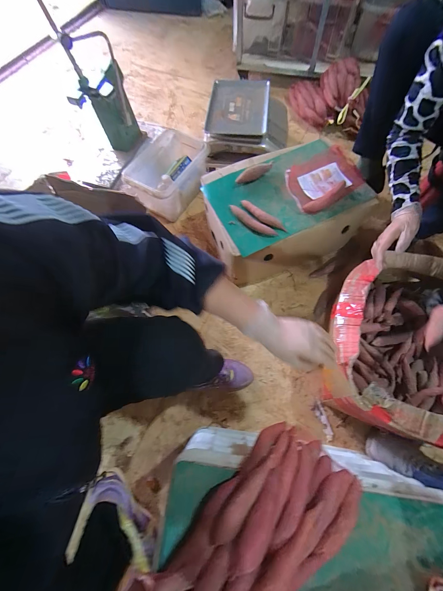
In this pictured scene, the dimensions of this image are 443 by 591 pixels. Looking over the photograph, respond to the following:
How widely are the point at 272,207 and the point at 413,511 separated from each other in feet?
2.370

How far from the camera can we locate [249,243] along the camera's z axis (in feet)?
2.195

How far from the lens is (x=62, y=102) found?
995mm

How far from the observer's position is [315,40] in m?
0.931

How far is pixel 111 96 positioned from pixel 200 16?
0.849 meters

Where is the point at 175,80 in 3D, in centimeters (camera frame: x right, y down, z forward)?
(-21.8, -101.6, 111.0)

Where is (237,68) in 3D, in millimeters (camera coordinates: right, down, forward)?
(75, -1018, 1054)

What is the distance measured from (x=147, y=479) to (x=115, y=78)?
1194 mm

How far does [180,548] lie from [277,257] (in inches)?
26.69

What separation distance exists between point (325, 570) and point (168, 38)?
182.9cm

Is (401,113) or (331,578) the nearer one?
(331,578)

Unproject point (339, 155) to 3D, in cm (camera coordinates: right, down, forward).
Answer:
(37.8, -44.3, 74.3)

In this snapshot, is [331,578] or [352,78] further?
[352,78]

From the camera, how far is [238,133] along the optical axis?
825 mm

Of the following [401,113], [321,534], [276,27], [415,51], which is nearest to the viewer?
[321,534]

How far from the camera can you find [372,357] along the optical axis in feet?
2.106

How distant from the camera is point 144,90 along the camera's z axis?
1085 mm

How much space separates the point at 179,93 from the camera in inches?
44.10

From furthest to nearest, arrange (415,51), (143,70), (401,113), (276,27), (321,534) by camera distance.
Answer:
(143,70) > (276,27) > (415,51) > (401,113) > (321,534)

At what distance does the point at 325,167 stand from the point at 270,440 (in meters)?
0.768

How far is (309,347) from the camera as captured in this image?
15.13 inches

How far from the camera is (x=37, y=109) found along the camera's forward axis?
3.226 ft
